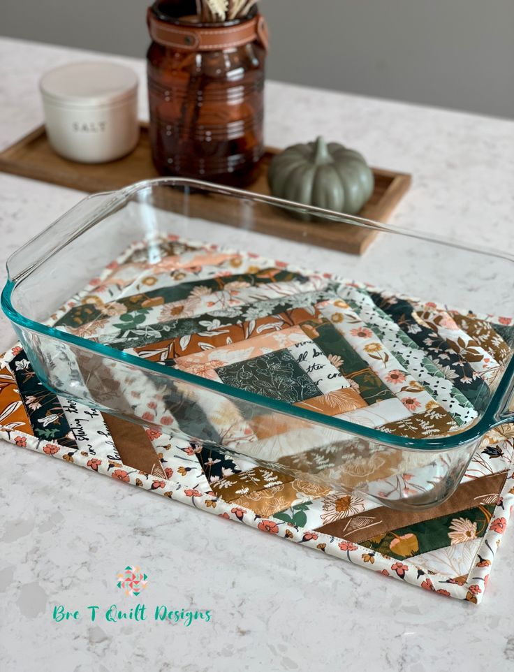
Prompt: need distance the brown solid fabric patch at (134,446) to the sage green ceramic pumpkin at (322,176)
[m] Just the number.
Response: 0.330

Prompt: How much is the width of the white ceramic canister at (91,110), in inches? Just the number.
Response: 4.0

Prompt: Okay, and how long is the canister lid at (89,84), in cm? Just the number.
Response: 9.2

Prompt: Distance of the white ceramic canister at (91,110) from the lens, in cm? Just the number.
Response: 110.6

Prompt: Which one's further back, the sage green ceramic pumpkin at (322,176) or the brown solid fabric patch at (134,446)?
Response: sage green ceramic pumpkin

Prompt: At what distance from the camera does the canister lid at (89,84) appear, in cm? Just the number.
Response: 112.5

